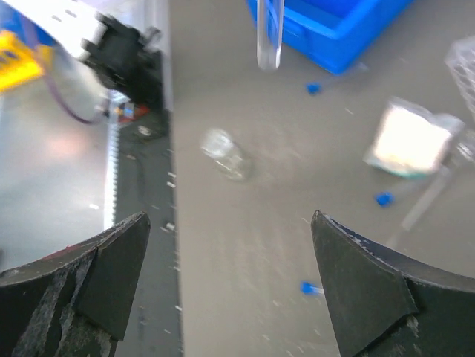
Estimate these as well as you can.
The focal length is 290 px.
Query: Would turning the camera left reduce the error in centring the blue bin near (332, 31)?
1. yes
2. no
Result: 2
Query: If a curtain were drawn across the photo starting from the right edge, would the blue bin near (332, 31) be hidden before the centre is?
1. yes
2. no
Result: 1
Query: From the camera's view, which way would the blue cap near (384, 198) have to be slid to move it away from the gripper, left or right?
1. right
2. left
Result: 1
